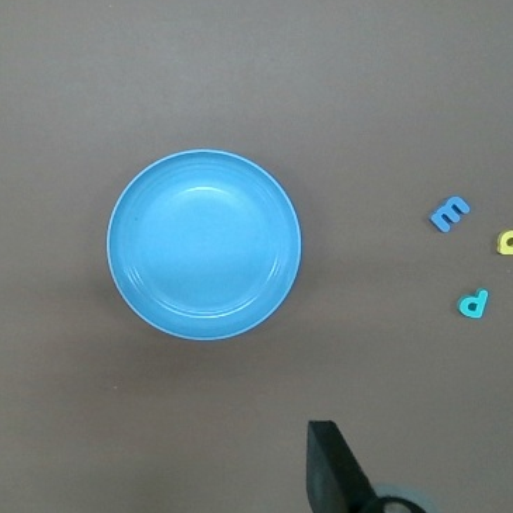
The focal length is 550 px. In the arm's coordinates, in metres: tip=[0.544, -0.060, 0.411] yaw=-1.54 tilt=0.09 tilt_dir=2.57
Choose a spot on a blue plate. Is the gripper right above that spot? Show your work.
Blue plate: at (204, 228)
Spot straight below the gripper: (193, 222)
Gap right in the picture ≈ 0.011 m
Gap up in the picture ≈ -0.006 m
Picture right, in the arm's axes = (cos(yaw), sin(yaw)) = (cos(-1.54), sin(-1.54)) = (0.031, -1.000)
Picture up, in the arm's axes = (-sin(yaw), cos(yaw)) = (1.000, 0.031)
Move = gap right · picture right + gap up · picture up = 0.011 · (0.031, -1.000) + (-0.006) · (1.000, 0.031) = (-0.006, -0.011) m
Target = tip + move = (0.544, -0.060) + (-0.006, -0.011) = (0.538, -0.071) m
Length of the move = √((-0.006)² + (-0.011)²) = 0.013 m
Lined up (within 0.02 m)? 0.013 < 0.02, so yes
